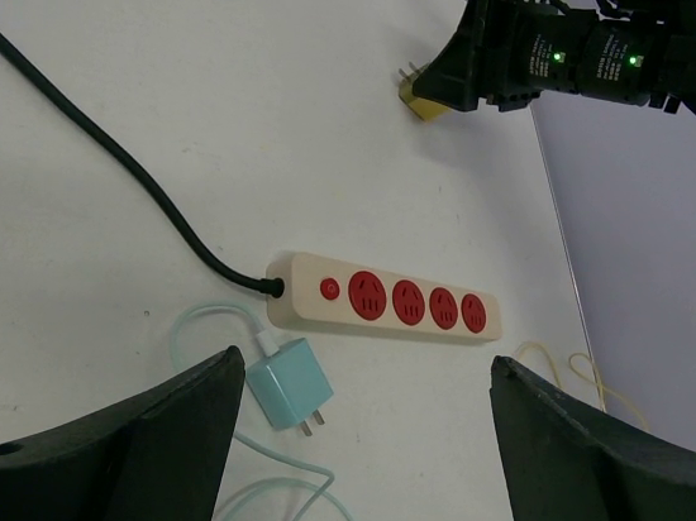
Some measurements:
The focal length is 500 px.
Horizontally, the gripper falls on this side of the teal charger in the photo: right
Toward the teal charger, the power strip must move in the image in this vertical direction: down.
